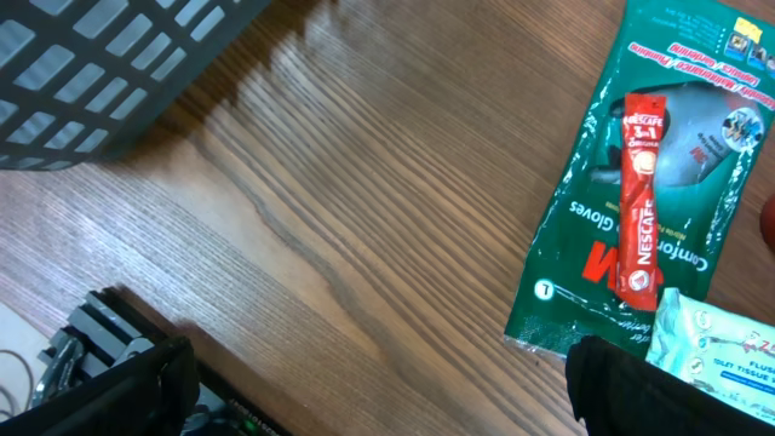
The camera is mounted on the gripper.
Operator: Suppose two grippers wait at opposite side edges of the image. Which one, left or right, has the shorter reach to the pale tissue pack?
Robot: Right.
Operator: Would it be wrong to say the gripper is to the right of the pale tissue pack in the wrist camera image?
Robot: Yes.
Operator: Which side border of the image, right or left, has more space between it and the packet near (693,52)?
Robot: Left.
